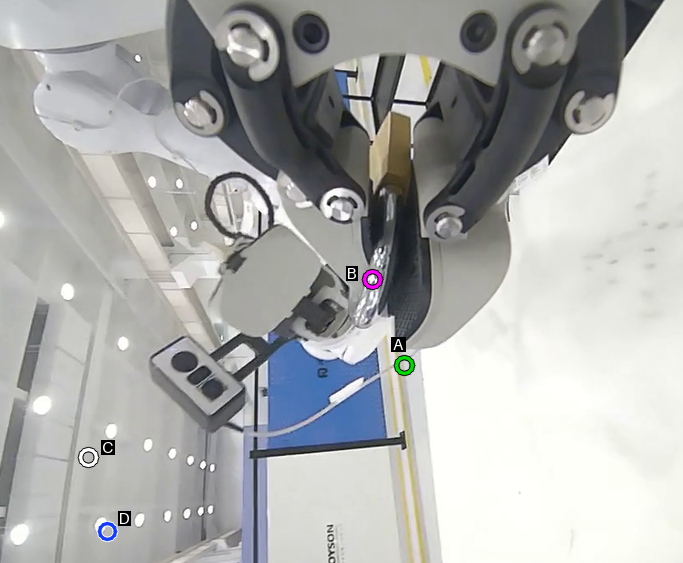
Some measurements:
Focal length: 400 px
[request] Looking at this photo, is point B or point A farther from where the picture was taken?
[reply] point A
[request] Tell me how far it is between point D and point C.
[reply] 1.09m
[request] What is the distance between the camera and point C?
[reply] 5.21m
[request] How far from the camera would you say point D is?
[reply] 5.27m
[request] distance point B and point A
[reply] 3.20m
